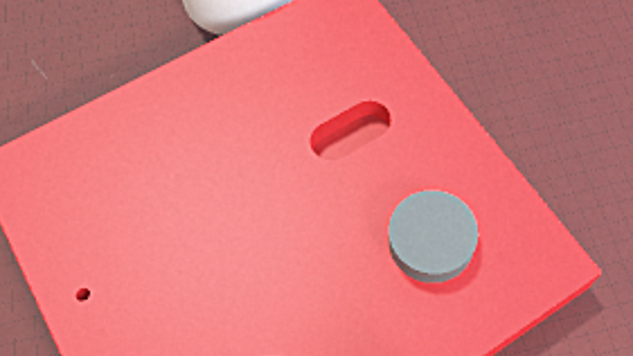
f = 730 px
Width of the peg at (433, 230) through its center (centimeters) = 3.3
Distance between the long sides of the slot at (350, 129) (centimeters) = 1.8
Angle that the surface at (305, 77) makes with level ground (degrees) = 0
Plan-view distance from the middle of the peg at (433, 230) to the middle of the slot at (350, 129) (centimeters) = 5.8
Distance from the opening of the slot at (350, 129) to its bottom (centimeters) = 1.2
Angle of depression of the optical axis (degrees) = 64
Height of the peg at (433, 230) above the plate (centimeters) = 1.1
